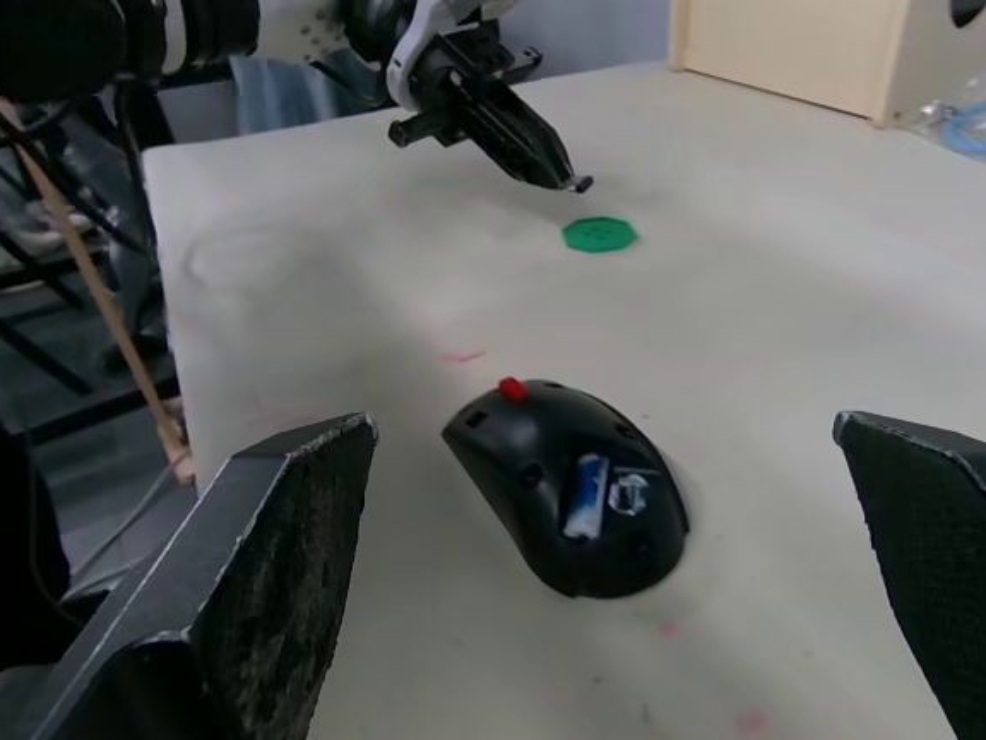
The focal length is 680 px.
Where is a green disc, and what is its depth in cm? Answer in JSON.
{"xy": [593, 235], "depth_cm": 43.0}
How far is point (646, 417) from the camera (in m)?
0.290
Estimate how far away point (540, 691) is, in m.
0.195
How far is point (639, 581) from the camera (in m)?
0.217
